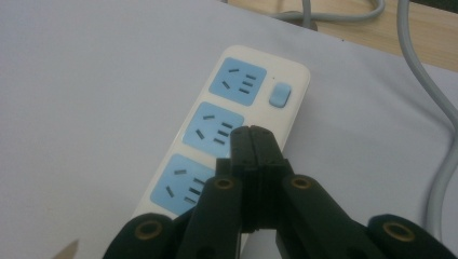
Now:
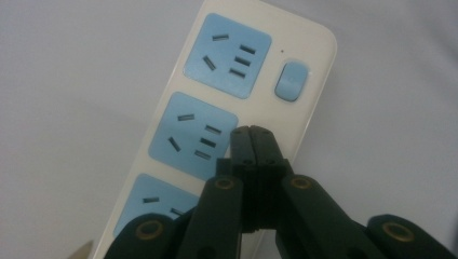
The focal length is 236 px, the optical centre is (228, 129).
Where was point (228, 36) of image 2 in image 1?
[238, 69]
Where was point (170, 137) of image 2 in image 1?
[197, 130]
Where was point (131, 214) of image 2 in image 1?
[165, 182]
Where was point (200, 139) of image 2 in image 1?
[218, 131]
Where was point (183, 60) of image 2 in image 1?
[209, 83]
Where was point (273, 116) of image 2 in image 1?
[268, 116]
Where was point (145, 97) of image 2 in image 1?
[178, 114]
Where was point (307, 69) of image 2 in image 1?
[290, 88]
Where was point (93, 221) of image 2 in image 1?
[127, 206]
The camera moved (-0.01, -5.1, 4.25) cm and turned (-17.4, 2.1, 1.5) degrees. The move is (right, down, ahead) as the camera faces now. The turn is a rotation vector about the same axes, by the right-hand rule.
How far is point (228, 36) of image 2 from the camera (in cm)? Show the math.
Same point in image 1: (238, 69)
Lens distortion: small
Without the rotation = (238, 69) rotated by (17.4, -2.1, -1.5) degrees = (227, -17)
Shift in y = -17 - 36 = -53 px
Pixels from centre = -17 - 129 = -146 px
Depth = (focal length · move down - pixels from centre · move ahead) / shift = (236 · (-5.1) - (-146) · 4.25) / (-53) = (-1203.6 - (-620.5)) / (-53) = -583.1 / (-53) = 11.0 cm
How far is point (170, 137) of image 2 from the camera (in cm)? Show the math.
Same point in image 1: (197, 130)
Lens distortion: small
Without the rotation = (197, 130) rotated by (17.4, -2.1, -1.5) degrees = (186, 57)
Shift in y = 57 - 137 = -80 px
Pixels from centre = 57 - 129 = -72 px
Depth = (focal length · move down - pixels from centre · move ahead) / shift = (236 · (-5.1) - (-72) · 4.25) / (-80) = (-1203.6 - (-306)) / (-80) = -897.6 / (-80) = 11.2 cm
